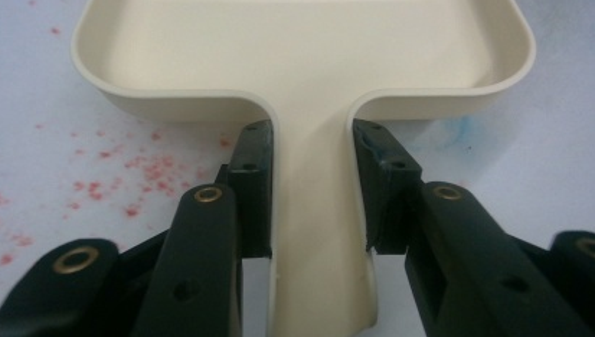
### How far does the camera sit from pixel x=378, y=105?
4.1 inches.

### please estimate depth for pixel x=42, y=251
5.2 inches.

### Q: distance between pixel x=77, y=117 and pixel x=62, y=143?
0.5 inches.

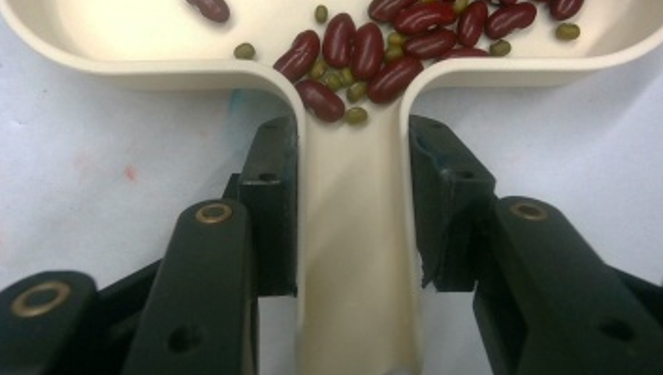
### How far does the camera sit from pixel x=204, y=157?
4.5 inches.

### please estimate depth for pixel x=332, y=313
3.9 inches.

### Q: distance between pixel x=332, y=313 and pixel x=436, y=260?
1.4 inches.

